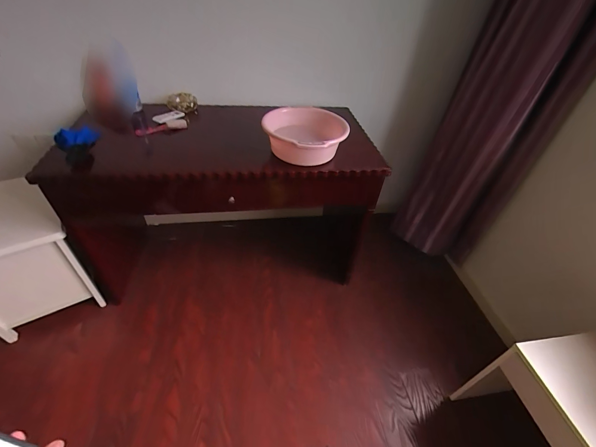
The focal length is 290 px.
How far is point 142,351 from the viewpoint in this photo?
124.1cm

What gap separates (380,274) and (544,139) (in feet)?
3.289

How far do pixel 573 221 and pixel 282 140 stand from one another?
1456mm

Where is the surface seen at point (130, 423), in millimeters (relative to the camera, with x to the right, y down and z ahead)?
(-600, 717, 1043)

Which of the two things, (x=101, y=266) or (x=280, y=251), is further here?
(x=280, y=251)

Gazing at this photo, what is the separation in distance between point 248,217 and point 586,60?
1.634 metres

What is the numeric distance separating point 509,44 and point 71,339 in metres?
1.982

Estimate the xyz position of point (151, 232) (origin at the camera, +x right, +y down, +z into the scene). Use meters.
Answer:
(-0.854, 0.053, 1.691)

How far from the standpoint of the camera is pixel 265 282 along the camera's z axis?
64.75 inches

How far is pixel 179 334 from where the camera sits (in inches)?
53.07

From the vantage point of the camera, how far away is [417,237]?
5.796 feet

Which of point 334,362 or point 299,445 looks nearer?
point 299,445

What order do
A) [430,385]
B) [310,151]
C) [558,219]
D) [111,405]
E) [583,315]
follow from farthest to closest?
[583,315]
[558,219]
[430,385]
[111,405]
[310,151]

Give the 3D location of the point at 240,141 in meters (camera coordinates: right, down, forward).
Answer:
(-0.272, -0.393, 1.382)

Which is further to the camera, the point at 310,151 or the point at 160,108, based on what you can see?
the point at 160,108

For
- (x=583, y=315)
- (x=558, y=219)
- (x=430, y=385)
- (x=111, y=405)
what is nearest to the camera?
(x=111, y=405)

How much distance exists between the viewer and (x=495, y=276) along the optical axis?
1792 millimetres

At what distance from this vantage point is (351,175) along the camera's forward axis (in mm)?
1050

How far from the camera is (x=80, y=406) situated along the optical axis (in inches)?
41.55

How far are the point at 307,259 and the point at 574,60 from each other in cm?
134.8

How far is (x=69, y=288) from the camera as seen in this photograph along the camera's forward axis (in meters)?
1.174

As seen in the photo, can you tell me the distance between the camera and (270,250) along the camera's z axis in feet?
5.797

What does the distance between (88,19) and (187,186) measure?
67.7 cm
